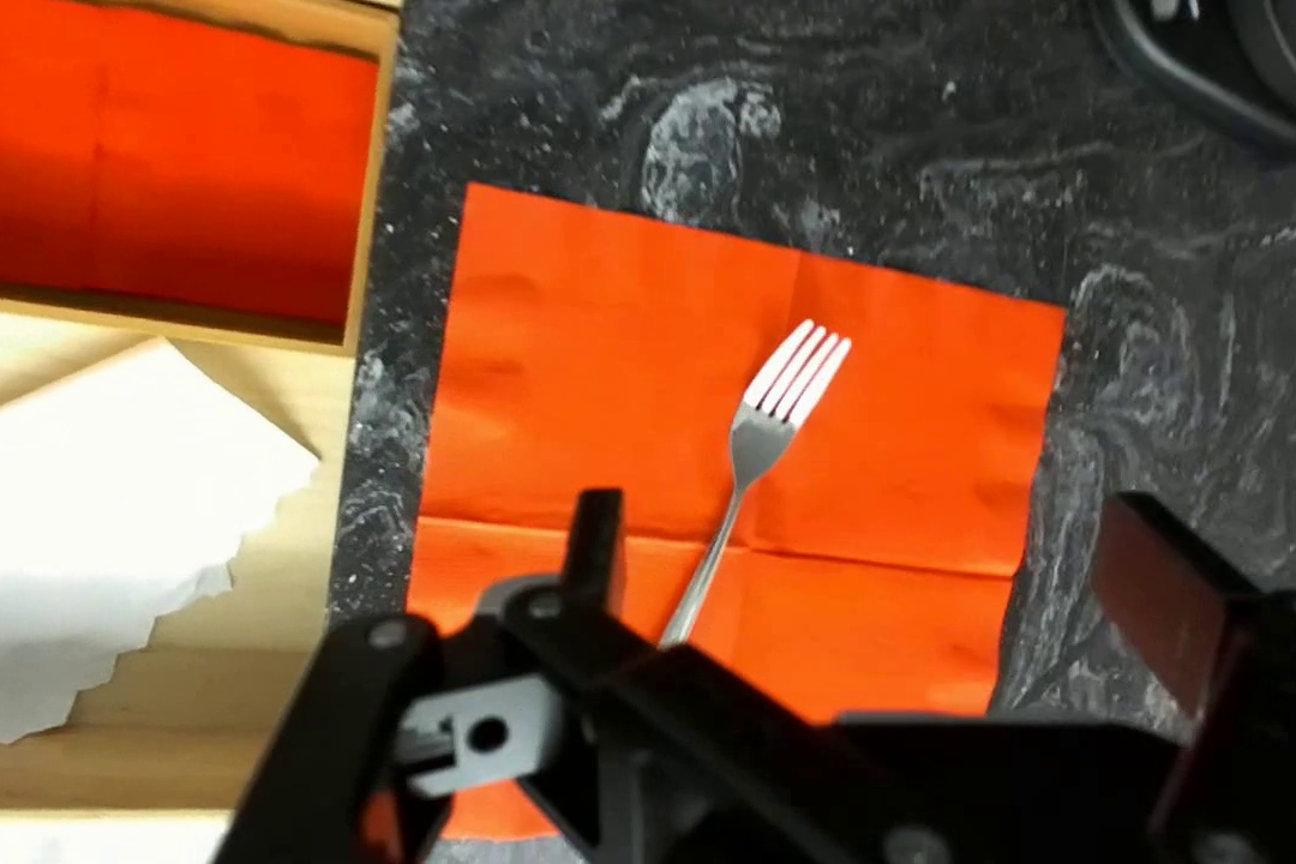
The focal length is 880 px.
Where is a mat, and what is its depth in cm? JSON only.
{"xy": [587, 361], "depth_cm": 32.9}
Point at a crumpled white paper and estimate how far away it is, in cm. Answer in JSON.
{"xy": [84, 517], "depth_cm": 42.0}
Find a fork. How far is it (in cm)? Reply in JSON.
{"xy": [759, 448], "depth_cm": 34.8}
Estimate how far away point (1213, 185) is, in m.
0.396
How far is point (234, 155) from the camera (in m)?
0.417
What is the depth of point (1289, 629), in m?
0.111
